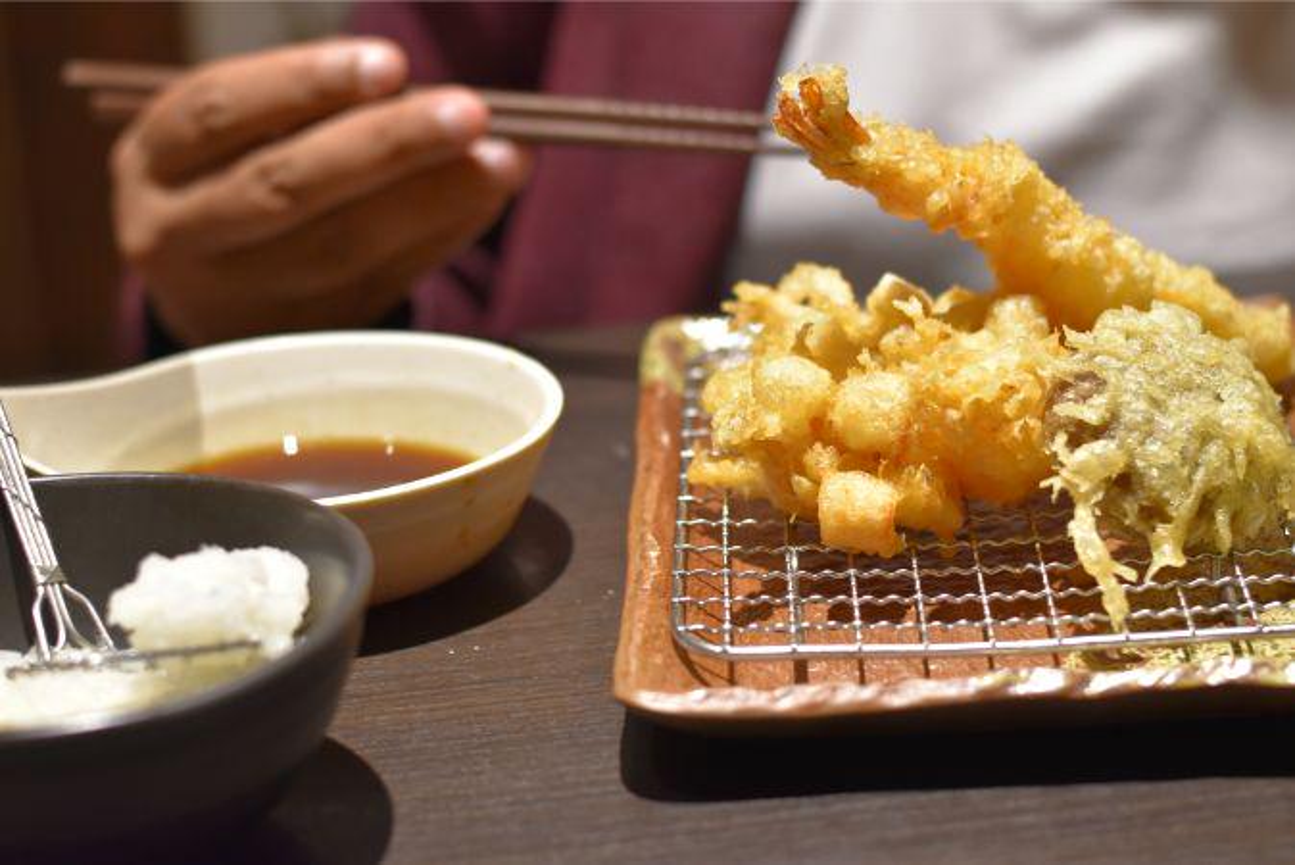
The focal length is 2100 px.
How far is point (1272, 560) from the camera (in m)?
0.428
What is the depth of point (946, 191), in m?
0.447
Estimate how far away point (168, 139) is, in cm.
60.4
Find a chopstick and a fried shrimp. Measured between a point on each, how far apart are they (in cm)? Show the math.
Chopstick: at (508, 112), depth ≈ 58.2 cm
Fried shrimp: at (1013, 222), depth ≈ 45.3 cm
Difference across the image ≈ 12.6 cm
Depth difference = 58.2 − 45.3 = 12.9 cm
Total distance = √(difference across the image² + depth difference²) = √(12.6² + 12.9²) = 18.0 cm
